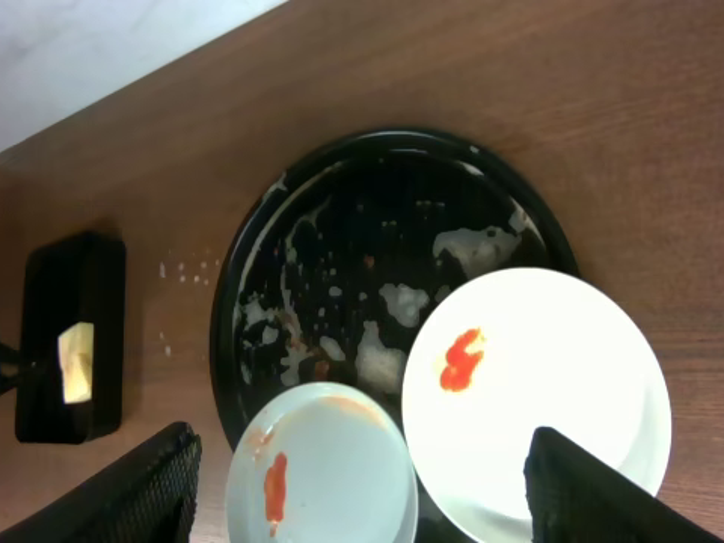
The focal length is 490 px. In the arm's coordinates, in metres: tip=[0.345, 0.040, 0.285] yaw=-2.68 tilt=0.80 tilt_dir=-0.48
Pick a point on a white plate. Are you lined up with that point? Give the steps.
White plate: pixel (536, 394)
Spot straight below the gripper: (576, 389)
Error right in the picture ~ -0.026 m
Error up in the picture ~ -0.004 m
Picture right, in the arm's axes = (cos(yaw), sin(yaw)) = (cos(-2.68), sin(-2.68)) = (-0.895, -0.445)
Picture up, in the arm's axes = (-sin(yaw), cos(yaw)) = (0.445, -0.895)
Move = error right * picture right + error up * picture up = -0.026 * (-0.895, -0.445) + (-0.004) * (0.445, -0.895) = (0.021, 0.015) m
Goal = tip + move = (0.345, 0.040) + (0.021, 0.015) = (0.366, 0.055) m
Length of the move = sqrt(0.021**2 + 0.015**2) = 0.026 m
Lined up (within 0.02 m)? 0.026 >= 0.02, so no
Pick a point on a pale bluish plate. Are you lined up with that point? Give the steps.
Pale bluish plate: pixel (326, 462)
Spot straight below the gripper: (576, 389)
Error right in the picture ~ -0.208 m
Error up in the picture ~ -0.068 m
Picture right, in the arm's axes = (cos(yaw), sin(yaw)) = (cos(-2.68), sin(-2.68)) = (-0.895, -0.445)
Picture up, in the arm's axes = (-sin(yaw), cos(yaw)) = (0.445, -0.895)
Move = error right * picture right + error up * picture up = -0.208 * (-0.895, -0.445) + (-0.068) * (0.445, -0.895) = (0.156, 0.153) m
Goal = tip + move = (0.345, 0.040) + (0.156, 0.153) = (0.501, 0.193) m
Length of the move = sqrt(0.156**2 + 0.153**2) = 0.219 m
Lined up (within 0.02 m)? 0.219 >= 0.02, so no
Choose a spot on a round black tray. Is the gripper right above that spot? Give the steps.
Round black tray: pixel (332, 196)
Spot straight below the gripper: (576, 389)
Error right in the picture ~ -0.209 m
Error up in the picture ~ 0.177 m
Picture right, in the arm's axes = (cos(yaw), sin(yaw)) = (cos(-2.68), sin(-2.68)) = (-0.895, -0.445)
Picture up, in the arm's axes = (-sin(yaw), cos(yaw)) = (0.445, -0.895)
Move = error right * picture right + error up * picture up = -0.209 * (-0.895, -0.445) + 0.177 * (0.445, -0.895) = (0.266, -0.065) m
Goal = tip + move = (0.345, 0.040) + (0.266, -0.065) = (0.611, -0.025) m
Length of the move = sqrt(0.266**2 + (-0.065)**2) = 0.274 m
Lined up (within 0.02 m)? 0.274 >= 0.02, so no
